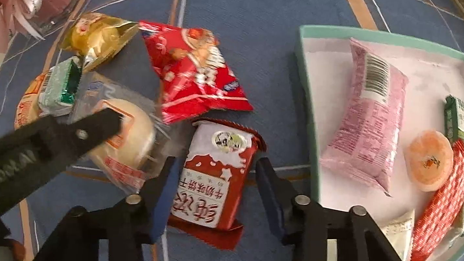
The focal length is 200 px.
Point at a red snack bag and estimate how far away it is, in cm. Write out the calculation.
Location: (223, 148)
Endpoints: (181, 172), (241, 190)
Apparent span = sqrt((241 - 181)^2 + (190 - 172)^2) = 63 px
True span ≈ 3.6 cm
Depth = focal length * true span / apparent span = 200 * 3.6 / 63 = 11.4 cm
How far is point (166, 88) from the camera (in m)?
0.109
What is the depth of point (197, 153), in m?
0.117
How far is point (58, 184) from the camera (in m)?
0.154
